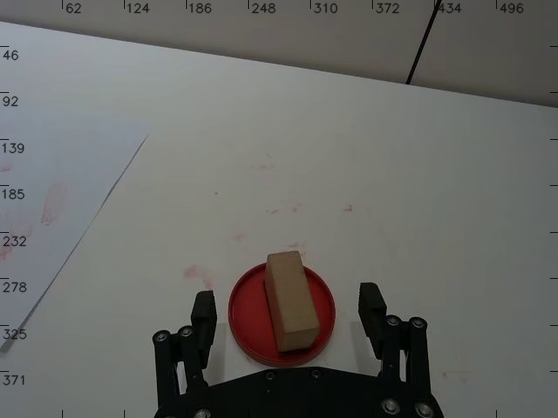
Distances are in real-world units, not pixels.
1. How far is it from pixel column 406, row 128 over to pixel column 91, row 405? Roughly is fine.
approximately 35 centimeters
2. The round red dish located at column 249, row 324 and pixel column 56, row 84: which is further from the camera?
pixel column 56, row 84
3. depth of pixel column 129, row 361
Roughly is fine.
approximately 20 centimeters
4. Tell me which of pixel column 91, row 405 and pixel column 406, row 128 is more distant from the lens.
pixel column 406, row 128
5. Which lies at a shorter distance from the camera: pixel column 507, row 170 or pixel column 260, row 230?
pixel column 260, row 230
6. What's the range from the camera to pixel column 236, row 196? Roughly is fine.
approximately 29 centimeters
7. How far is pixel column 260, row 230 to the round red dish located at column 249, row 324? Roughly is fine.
approximately 8 centimeters
